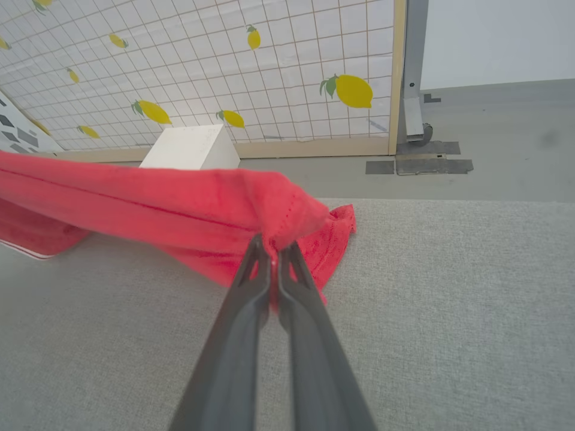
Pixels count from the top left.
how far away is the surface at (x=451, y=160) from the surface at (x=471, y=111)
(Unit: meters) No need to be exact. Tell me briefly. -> Best guess: 0.21 m.
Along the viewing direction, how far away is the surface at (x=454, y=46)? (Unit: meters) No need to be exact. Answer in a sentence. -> I'd say 0.73 m.
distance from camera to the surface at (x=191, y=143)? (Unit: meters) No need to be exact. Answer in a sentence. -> It's roughly 0.84 m from the lens.
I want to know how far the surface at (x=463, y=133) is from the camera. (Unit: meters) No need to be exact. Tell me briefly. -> Depth: 0.82 m.
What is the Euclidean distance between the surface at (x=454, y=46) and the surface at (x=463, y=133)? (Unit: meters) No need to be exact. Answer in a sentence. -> My estimate is 0.22 m.
